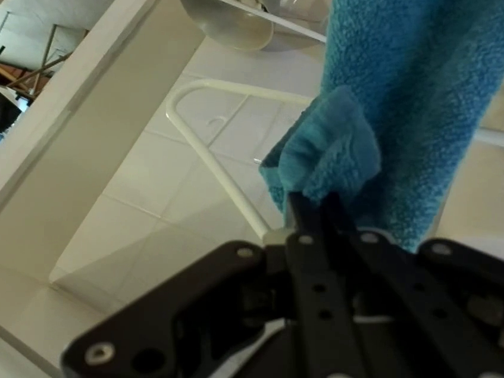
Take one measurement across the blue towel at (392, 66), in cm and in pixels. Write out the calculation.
Actual size ~ 6.3 cm
Endpoints: (328, 41), (488, 103)
Apparent size = sqrt((488 - 328)**2 + (103 - 41)**2) = 172 px
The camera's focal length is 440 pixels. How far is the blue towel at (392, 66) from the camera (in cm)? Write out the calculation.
Depth = focal length * actual size / apparent size = 440 * 6.3 / 172 = 16.1 cm
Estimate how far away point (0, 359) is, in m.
0.182
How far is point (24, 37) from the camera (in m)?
4.147
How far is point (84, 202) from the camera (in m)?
0.620
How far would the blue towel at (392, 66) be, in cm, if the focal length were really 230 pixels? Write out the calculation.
Depth = focal length * actual size / apparent size = 230 * 6.3 / 172 = 8.4 cm
